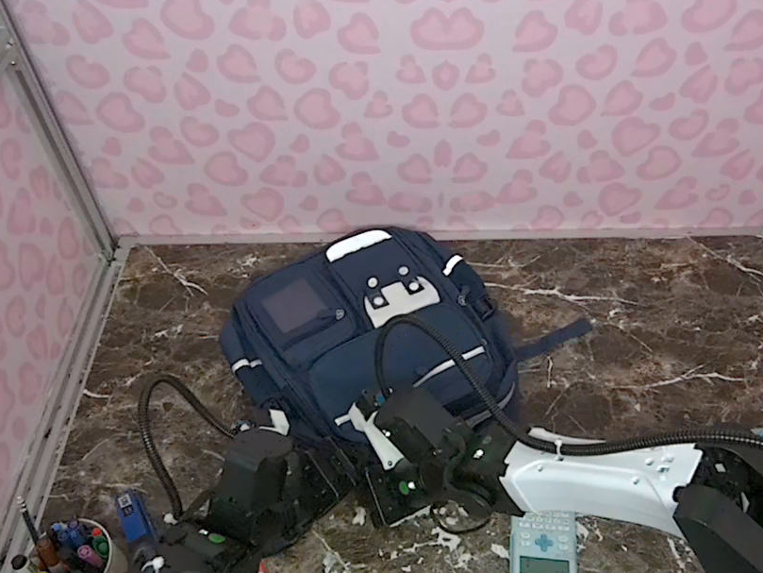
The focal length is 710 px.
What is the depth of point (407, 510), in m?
0.795
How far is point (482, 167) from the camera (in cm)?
116.3
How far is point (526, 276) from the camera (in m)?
1.176
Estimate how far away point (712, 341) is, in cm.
108.7
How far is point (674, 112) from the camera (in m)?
1.084
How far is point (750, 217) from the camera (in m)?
1.250
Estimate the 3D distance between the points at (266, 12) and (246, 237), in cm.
41.8
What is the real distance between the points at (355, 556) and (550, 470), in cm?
38.2
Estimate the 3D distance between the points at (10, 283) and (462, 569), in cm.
74.1
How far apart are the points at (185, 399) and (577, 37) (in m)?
0.715
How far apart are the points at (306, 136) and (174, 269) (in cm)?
32.5
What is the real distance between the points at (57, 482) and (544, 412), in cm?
67.7
